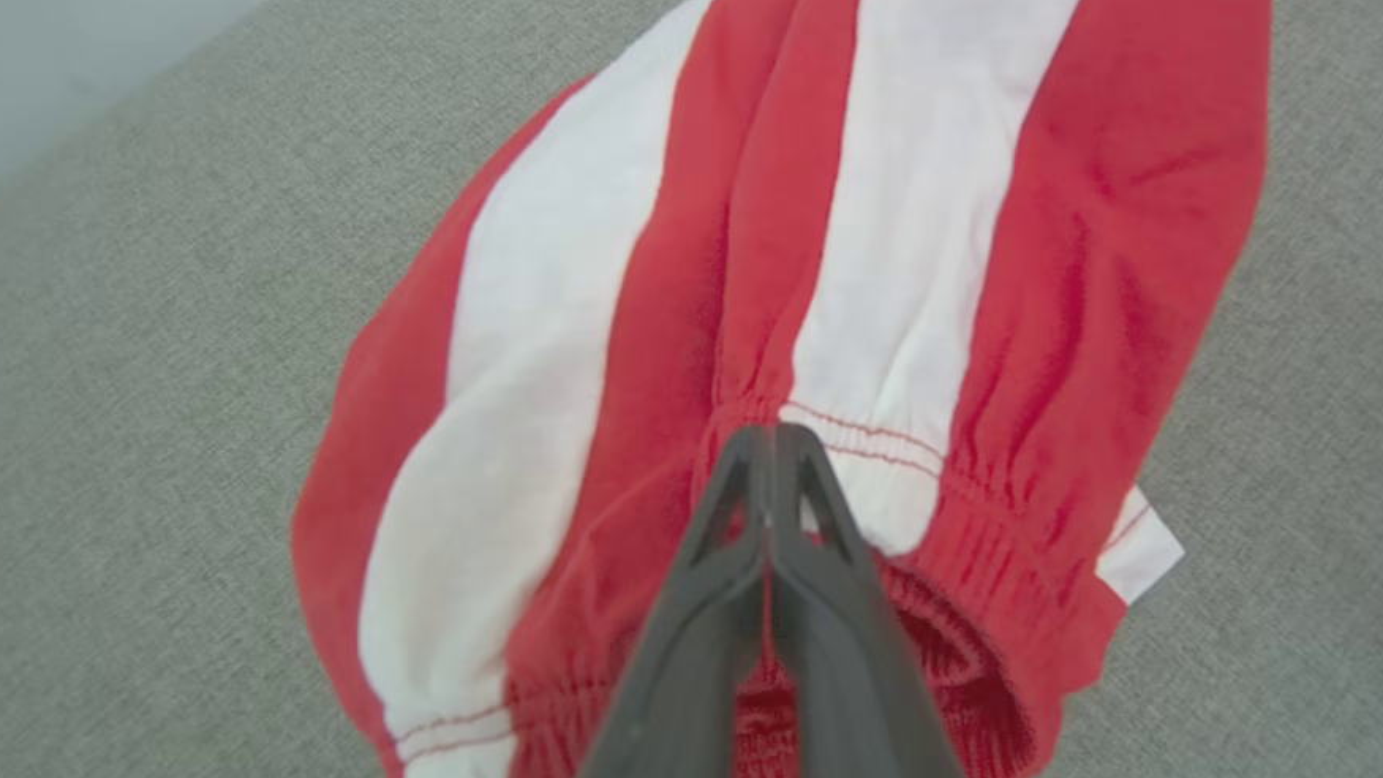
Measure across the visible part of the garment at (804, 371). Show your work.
Physical span ≈ 14.1 cm
Endpoints: (329, 427), (1205, 324)
Apparent span = √((1205 − 329)² + (427 − 324)²) = 882 px
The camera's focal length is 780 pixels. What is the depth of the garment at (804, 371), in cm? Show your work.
Distance from the camera = focal length × physical span ÷ apparent span = 780 × 14.1 ÷ 882 = 12.5 cm
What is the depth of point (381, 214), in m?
0.211
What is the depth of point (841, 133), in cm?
12.0
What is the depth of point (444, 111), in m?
0.228
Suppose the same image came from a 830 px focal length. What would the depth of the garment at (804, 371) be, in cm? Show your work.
Distance from the camera = focal length × physical span ÷ apparent span = 830 × 14.1 ÷ 882 = 13.3 cm
